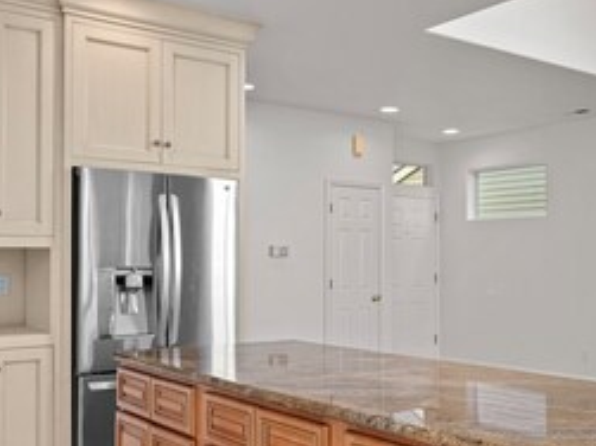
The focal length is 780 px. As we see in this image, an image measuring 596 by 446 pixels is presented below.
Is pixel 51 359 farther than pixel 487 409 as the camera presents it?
Yes

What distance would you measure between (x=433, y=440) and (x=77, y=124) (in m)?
3.00

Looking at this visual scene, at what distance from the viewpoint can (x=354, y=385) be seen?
86.9 inches

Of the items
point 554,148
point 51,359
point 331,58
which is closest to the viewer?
point 51,359

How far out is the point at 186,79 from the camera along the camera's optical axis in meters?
4.46

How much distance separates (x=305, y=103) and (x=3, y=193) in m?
3.24

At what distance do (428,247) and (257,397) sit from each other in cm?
630

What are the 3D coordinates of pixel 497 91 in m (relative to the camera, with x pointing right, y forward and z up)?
(1.56, 5.97, 1.02)

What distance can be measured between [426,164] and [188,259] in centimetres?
470

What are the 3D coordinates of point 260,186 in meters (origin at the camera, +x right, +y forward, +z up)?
(-0.29, 6.67, 0.30)

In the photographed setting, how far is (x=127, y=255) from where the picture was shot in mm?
4154

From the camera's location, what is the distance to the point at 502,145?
782cm

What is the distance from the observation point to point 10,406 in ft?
12.8

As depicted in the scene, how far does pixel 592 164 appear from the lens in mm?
6945

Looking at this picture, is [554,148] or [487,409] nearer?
[487,409]

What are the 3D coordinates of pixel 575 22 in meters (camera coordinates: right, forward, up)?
(1.94, 5.28, 1.39)

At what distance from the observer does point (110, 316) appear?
4.08 m

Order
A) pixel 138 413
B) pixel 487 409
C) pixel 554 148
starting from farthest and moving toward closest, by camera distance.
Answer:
pixel 554 148
pixel 138 413
pixel 487 409

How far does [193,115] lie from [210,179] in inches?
14.3

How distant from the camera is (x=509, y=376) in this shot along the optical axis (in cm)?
232

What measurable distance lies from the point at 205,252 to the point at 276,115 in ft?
8.73

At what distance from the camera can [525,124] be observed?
734 centimetres
